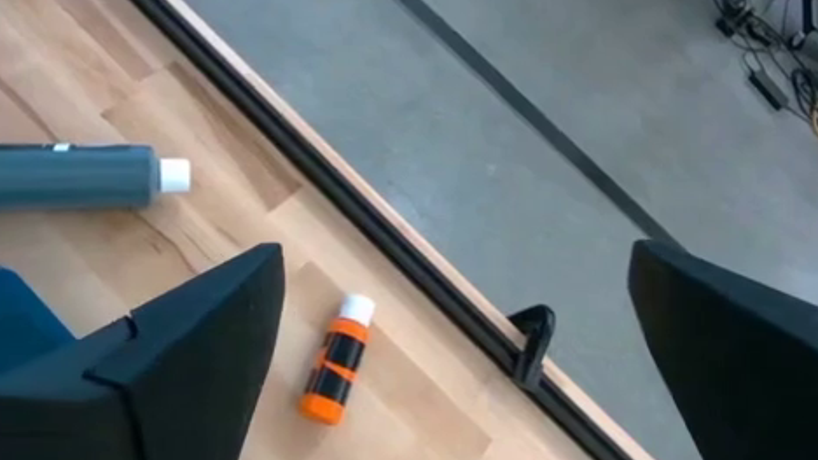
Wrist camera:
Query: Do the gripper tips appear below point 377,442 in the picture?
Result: No.
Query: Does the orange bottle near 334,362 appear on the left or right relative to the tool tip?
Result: Left, judging by the image.
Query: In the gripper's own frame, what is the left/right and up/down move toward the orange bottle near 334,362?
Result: Move the gripper 7.6 cm to the left and 23.8 cm down.
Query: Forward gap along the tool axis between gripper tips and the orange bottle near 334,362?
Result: About 26.5 cm.
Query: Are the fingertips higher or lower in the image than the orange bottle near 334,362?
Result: The fingertips are higher in the image.
